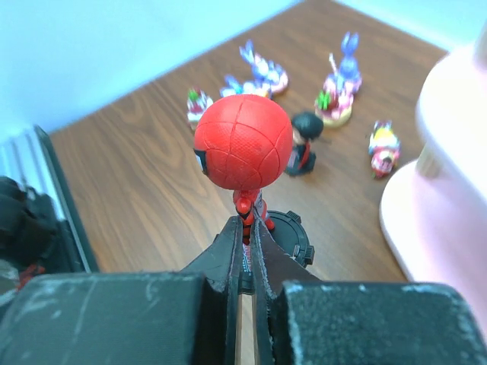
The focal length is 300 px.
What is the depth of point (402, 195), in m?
0.374
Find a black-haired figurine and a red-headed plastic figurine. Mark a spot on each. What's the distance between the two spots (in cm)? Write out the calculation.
Black-haired figurine: at (308, 125), depth ~ 38.1 cm
Red-headed plastic figurine: at (244, 132), depth ~ 10.6 cm
Offset in the image plane ~ 9.7 cm
Depth offset = 38.1 - 10.6 = 27.5 cm
Total distance = sqrt(offset in the image plane**2 + depth offset**2) = sqrt(9.7**2 + 27.5**2) = 29.2 cm
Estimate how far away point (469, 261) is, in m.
0.320
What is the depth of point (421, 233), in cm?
34.4
